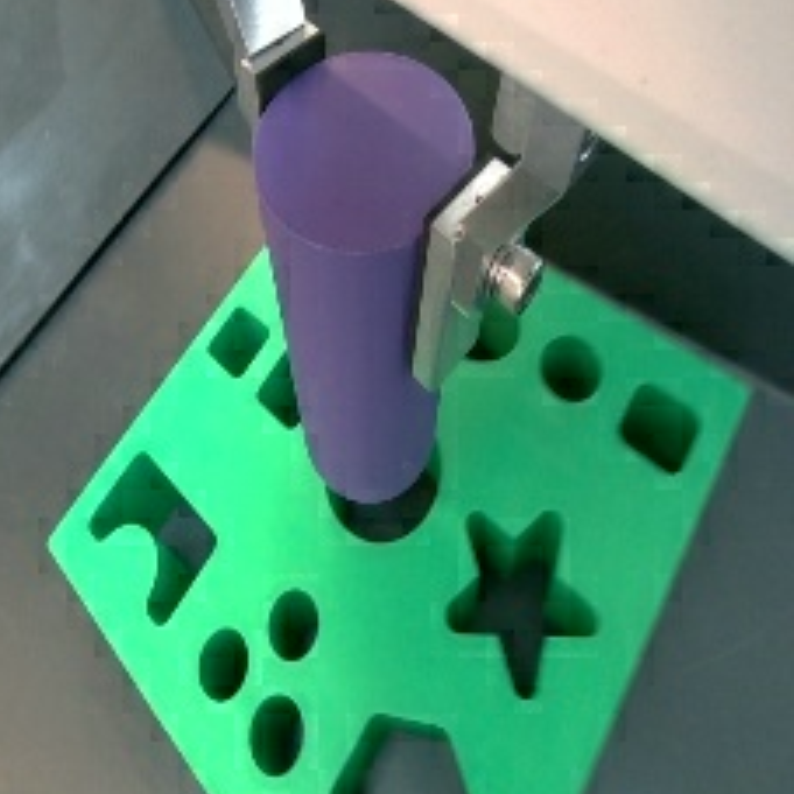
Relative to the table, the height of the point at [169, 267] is 0 centimetres.
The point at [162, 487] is 2 centimetres above the table.
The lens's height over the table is 28 centimetres.
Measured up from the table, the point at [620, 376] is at 5 centimetres.
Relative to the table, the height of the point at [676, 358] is 5 centimetres.
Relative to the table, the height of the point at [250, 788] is 5 centimetres.
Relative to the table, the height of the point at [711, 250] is 5 centimetres.
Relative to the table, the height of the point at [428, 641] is 5 centimetres.
